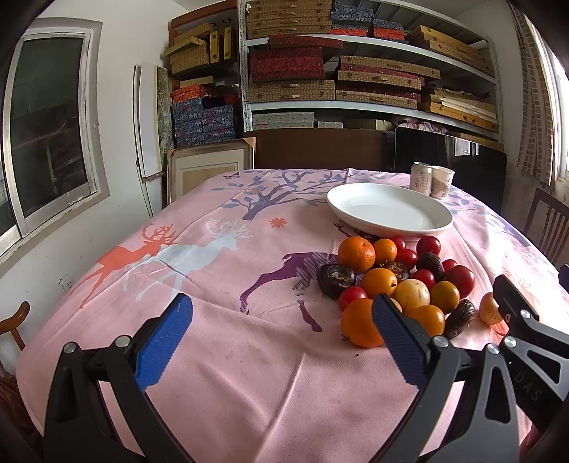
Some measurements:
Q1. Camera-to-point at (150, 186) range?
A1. 1304mm

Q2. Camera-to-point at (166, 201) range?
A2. 1487mm

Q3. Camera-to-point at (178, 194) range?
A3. 1382mm

